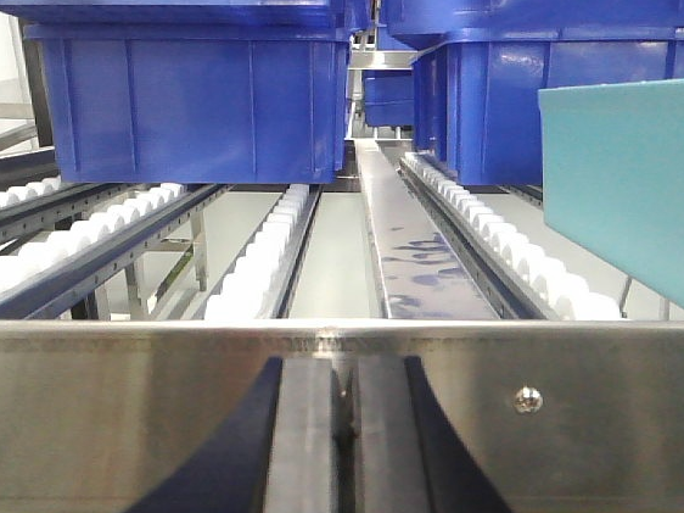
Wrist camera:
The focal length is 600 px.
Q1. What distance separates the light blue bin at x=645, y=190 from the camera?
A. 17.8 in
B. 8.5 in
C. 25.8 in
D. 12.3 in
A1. D

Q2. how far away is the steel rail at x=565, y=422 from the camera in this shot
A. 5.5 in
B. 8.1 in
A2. B

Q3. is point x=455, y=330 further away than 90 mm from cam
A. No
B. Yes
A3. B

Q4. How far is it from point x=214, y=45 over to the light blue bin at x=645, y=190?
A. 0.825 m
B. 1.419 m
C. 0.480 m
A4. C

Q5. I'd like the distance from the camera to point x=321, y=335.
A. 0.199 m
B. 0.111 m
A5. A

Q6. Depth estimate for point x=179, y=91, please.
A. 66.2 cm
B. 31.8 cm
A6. A

